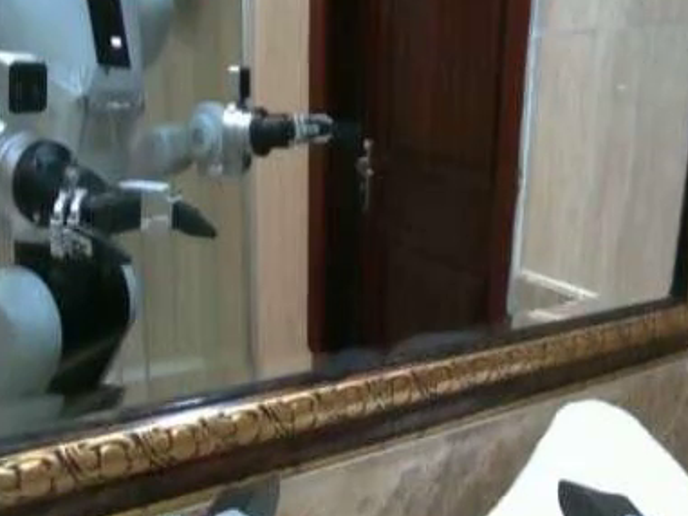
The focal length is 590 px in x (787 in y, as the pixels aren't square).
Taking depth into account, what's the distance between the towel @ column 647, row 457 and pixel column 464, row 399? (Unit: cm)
~14.7 cm
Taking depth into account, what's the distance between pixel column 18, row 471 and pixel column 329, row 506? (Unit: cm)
~18.9 cm
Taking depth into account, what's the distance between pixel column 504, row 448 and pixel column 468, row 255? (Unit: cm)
~65.6 cm
